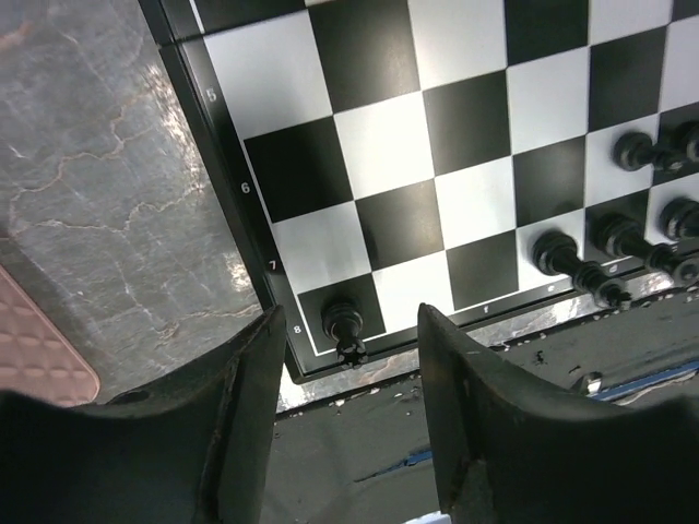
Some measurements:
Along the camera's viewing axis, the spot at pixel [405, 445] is 0.246 m out.
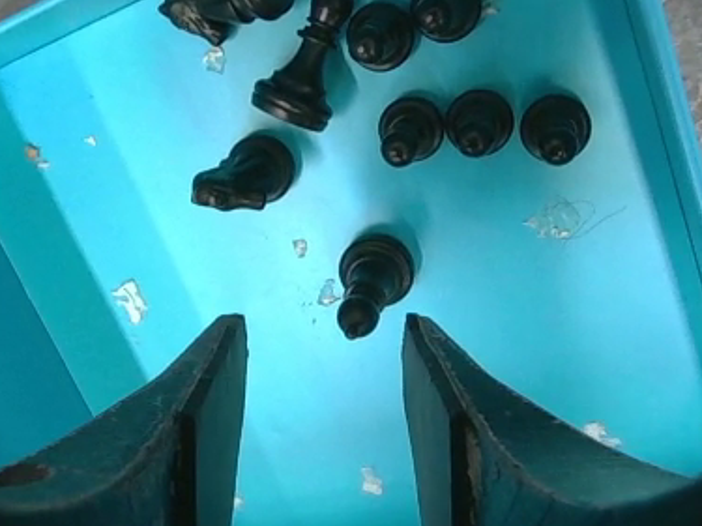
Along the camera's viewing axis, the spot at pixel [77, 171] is 0.203 m out.
